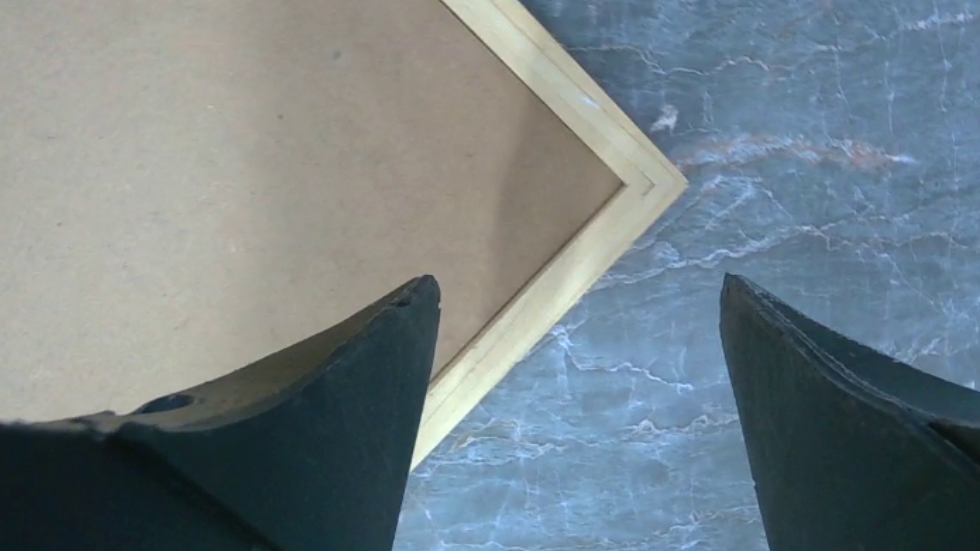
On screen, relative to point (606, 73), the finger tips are lower.
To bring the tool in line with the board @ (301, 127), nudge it left.
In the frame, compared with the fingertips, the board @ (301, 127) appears higher.
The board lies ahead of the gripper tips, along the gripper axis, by 5 cm.
